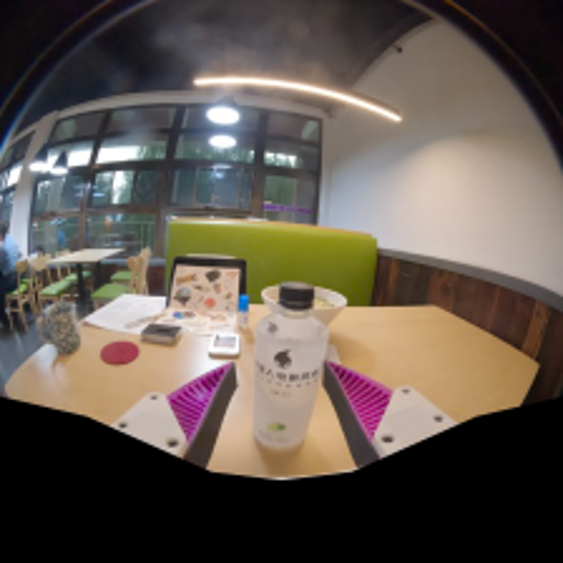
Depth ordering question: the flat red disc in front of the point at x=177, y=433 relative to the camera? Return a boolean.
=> False
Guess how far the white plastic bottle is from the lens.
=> 16.6 cm.
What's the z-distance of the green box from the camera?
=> No green box in view.
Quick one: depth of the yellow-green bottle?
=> Yellow-green bottle not found.
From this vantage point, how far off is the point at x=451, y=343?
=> 47.4 cm.
